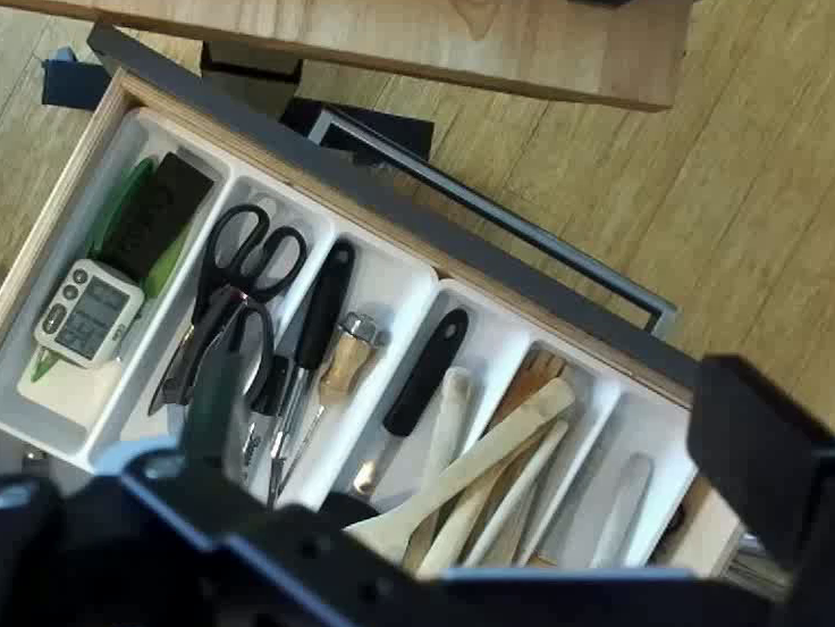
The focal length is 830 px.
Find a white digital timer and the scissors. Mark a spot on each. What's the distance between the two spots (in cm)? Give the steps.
White digital timer: pixel (99, 297), depth ≈ 67.5 cm
Scissors: pixel (235, 297), depth ≈ 68.0 cm
Offset across the image ≈ 11.0 cm
Depth offset = 68.0 − 67.5 = 0.5 cm
Distance = √(offset across the image² + depth offset²) = √(11.0² + 0.5²) = 11.0 cm
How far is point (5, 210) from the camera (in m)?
1.48
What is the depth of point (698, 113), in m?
1.50
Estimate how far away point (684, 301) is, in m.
1.53
